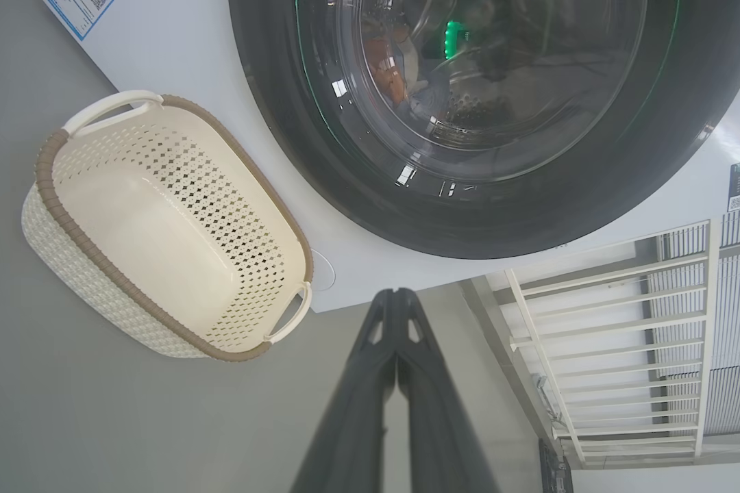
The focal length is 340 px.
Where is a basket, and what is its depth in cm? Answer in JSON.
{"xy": [159, 226], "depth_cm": 45.0}
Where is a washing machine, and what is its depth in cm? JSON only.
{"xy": [607, 142], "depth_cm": 32.4}
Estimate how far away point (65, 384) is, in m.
0.317
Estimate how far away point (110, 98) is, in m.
0.299
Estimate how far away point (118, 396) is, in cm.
35.3
